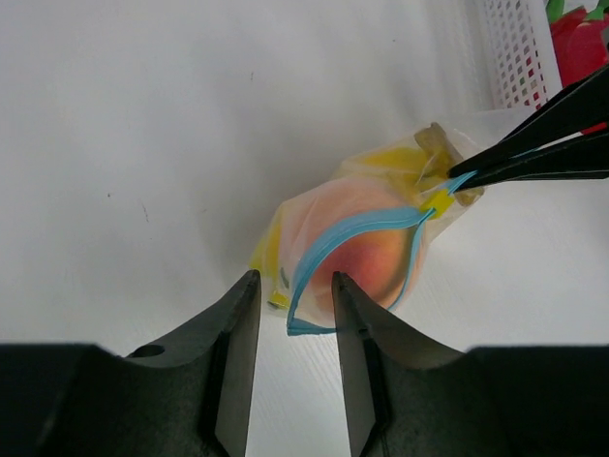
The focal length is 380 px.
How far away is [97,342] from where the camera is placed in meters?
0.28

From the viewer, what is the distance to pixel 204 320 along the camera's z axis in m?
0.09

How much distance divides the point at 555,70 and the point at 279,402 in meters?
0.34

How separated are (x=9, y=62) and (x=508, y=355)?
15.43 inches

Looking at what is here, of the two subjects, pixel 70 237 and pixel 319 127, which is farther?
pixel 319 127

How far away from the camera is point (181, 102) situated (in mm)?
323

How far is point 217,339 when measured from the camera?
0.08 m

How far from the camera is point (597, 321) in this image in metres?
0.39

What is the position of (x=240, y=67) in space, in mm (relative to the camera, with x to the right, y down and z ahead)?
(-57, -145, 340)

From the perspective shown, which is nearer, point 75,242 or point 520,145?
point 520,145

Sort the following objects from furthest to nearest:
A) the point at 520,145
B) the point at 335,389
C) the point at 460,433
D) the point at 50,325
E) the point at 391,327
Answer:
the point at 335,389 > the point at 50,325 > the point at 520,145 > the point at 391,327 > the point at 460,433

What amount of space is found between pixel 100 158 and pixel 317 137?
183 millimetres

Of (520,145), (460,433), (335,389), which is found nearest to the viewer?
(460,433)

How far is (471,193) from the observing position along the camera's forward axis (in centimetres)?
19.8

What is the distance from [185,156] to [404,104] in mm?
215

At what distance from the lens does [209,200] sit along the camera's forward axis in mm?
316

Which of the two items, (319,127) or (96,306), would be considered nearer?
(96,306)

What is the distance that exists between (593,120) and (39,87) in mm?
366

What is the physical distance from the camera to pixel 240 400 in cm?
9.9

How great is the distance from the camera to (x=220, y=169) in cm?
32.2

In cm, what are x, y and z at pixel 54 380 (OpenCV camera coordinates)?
(-2.1, 1.3, 3.1)

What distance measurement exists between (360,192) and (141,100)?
23.3 cm

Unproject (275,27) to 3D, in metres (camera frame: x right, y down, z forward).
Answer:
(-0.027, -0.188, 0.353)
